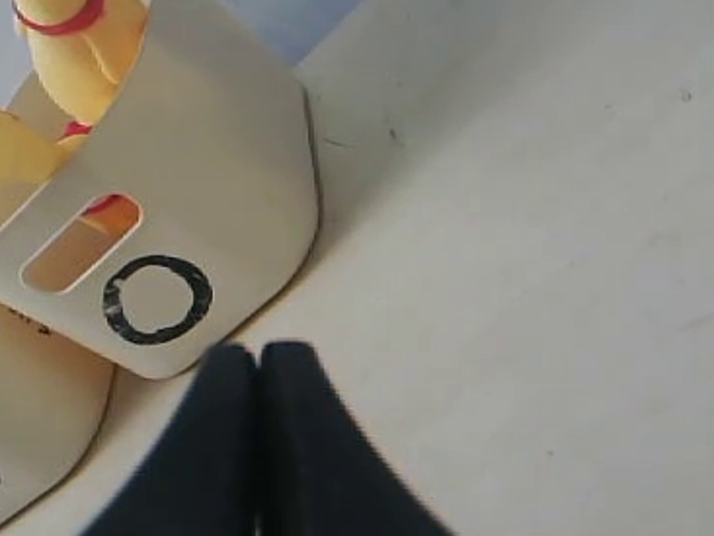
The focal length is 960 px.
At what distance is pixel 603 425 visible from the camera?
13.29 inches

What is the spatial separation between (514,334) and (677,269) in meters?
0.068

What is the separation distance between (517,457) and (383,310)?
0.119 m

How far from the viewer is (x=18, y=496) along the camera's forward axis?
1.966 ft

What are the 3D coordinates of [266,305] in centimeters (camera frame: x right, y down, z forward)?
(-5.0, 2.1, 53.6)

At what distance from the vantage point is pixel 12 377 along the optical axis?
0.558m

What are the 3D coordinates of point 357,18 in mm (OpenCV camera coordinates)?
(2, -176, 669)

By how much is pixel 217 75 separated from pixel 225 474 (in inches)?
18.37

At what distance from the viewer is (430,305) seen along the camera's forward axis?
436mm

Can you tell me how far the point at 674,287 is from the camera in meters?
0.348

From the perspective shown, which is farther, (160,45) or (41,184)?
(160,45)

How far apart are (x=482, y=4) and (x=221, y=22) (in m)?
0.163

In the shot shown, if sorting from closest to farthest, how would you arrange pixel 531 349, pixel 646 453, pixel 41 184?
pixel 646 453
pixel 531 349
pixel 41 184

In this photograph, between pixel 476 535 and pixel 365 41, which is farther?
pixel 365 41

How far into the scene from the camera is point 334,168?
22.40 inches

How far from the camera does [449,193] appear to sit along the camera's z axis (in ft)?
1.543

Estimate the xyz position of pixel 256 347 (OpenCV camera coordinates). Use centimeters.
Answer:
(-5.4, 4.3, 51.9)

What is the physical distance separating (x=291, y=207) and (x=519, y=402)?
0.194 meters

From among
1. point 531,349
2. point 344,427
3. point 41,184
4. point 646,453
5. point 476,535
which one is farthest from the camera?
point 41,184

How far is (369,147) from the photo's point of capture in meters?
0.553

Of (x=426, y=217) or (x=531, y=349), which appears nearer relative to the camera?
(x=531, y=349)

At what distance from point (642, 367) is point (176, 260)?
24.7 centimetres

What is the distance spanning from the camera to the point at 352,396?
440 mm
